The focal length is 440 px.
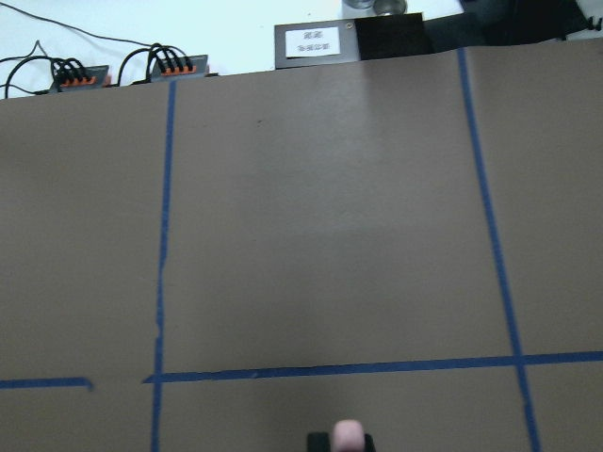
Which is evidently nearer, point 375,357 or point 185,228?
point 375,357

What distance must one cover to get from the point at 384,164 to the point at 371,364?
0.802 feet

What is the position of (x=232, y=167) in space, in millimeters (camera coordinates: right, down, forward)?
(-93, -76, 574)

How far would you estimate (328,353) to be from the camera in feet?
1.616

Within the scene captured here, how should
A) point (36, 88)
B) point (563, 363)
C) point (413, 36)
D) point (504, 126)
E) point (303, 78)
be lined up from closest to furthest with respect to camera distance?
point (563, 363) → point (504, 126) → point (303, 78) → point (413, 36) → point (36, 88)

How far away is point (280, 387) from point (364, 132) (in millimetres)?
332

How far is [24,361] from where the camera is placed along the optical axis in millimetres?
523

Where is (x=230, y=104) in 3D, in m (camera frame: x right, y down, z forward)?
(-0.100, -0.166, 0.603)

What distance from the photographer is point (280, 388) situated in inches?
19.14

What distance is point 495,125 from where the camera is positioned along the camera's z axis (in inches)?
21.85

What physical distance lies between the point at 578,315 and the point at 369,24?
49.0cm

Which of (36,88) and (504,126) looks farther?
(36,88)

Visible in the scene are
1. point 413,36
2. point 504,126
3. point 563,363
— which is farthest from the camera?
point 413,36

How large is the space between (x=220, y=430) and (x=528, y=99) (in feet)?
1.808

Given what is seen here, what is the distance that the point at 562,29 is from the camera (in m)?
0.697

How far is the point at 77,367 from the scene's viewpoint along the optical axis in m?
0.514

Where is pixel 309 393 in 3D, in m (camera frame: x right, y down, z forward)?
(0.008, 0.187, 0.482)

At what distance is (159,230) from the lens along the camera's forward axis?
0.556 metres

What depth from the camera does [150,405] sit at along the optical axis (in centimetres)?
49.4

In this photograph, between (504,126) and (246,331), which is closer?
(246,331)

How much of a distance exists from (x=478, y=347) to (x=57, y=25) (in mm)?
898

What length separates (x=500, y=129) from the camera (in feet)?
1.812

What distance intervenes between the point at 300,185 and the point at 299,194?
0.012m
